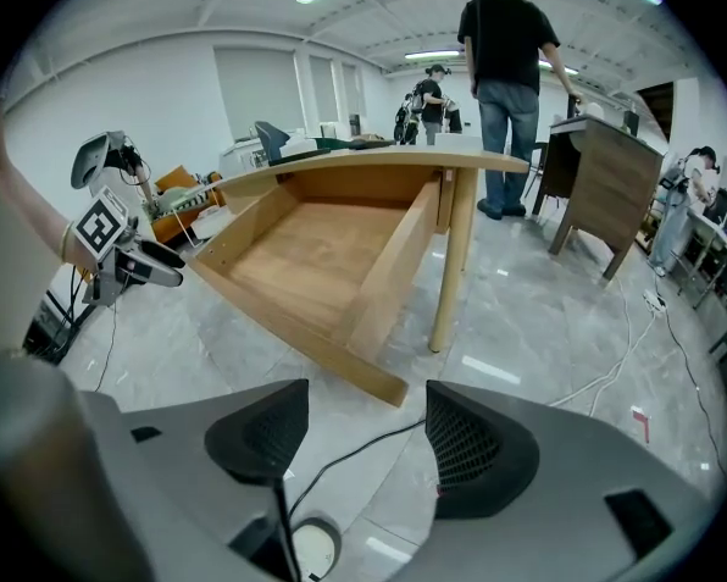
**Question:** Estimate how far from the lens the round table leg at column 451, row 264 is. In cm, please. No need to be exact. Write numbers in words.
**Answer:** thirty-three centimetres

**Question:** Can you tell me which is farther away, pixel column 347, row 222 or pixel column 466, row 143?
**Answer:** pixel column 466, row 143

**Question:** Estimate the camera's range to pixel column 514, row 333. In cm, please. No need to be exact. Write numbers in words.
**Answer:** forty-seven centimetres

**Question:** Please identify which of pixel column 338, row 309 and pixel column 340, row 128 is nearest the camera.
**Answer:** pixel column 338, row 309

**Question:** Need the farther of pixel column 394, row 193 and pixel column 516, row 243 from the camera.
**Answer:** pixel column 516, row 243

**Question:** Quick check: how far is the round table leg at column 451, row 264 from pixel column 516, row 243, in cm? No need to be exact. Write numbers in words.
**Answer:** ninety centimetres

